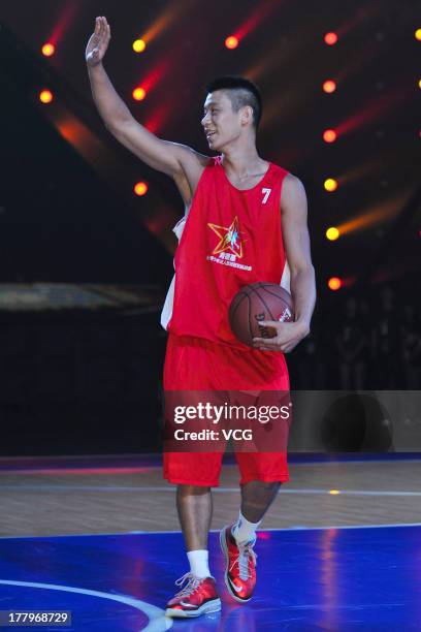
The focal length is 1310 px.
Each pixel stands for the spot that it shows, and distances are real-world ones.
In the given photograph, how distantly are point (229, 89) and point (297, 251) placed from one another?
0.70 m

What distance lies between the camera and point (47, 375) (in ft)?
44.3

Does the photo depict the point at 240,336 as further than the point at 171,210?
No

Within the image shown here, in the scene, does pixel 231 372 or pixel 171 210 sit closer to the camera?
pixel 231 372

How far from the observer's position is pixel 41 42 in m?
12.2

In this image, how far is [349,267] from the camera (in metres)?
13.2

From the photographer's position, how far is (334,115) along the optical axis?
42.9ft

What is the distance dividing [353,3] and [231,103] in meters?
8.39

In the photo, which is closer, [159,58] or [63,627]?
[63,627]

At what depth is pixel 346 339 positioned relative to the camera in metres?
13.2

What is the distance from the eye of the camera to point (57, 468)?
11219mm

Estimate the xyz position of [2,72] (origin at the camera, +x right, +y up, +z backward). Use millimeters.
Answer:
(-1941, 2269, -12234)

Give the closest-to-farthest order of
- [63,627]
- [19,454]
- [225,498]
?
[63,627]
[225,498]
[19,454]

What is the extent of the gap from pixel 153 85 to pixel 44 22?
119 centimetres

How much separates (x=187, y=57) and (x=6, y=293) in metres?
2.88

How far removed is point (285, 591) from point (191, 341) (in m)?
1.07

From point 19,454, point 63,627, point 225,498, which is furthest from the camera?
point 19,454

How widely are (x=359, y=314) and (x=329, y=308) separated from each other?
0.35 meters

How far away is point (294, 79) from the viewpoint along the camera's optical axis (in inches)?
514

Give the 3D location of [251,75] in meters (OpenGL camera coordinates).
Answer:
(0.40, 2.36, -12.89)

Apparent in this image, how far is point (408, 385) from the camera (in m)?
13.4

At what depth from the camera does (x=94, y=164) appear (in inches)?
498

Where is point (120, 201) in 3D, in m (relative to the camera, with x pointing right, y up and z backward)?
(-0.88, 1.12, -12.83)
